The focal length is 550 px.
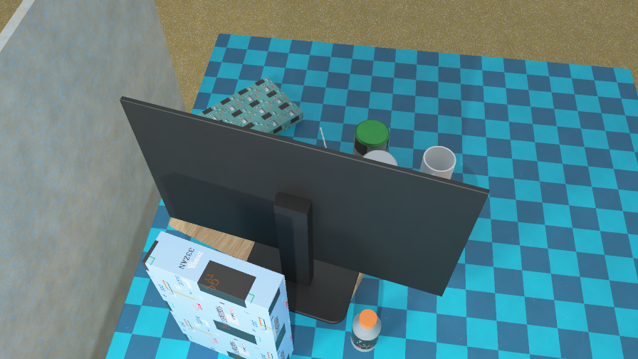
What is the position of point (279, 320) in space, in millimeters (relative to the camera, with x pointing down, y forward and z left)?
(207, 805, 58)

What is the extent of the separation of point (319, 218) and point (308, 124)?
0.462m

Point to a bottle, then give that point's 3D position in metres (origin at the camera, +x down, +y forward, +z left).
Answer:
(365, 330), at (0.257, 0.935, -0.079)

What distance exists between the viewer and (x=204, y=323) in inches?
34.79

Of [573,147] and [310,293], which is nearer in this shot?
[310,293]

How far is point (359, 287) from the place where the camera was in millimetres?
1073

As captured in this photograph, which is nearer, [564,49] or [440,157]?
[440,157]

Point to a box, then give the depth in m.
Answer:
(221,299), 0.753 m

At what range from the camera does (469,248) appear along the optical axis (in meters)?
1.122

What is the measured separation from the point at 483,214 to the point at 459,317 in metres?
0.240

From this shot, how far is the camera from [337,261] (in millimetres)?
996

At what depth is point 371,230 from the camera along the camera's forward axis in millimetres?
872

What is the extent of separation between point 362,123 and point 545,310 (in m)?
0.514

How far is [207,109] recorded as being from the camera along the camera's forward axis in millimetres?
1301

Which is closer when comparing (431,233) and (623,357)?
(431,233)

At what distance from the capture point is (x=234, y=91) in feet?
4.506

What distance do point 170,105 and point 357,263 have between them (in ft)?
3.035

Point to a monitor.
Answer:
[309,206]

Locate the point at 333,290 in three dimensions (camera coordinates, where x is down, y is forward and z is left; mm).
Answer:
(213, 1059, -28)

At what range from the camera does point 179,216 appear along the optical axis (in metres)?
1.059
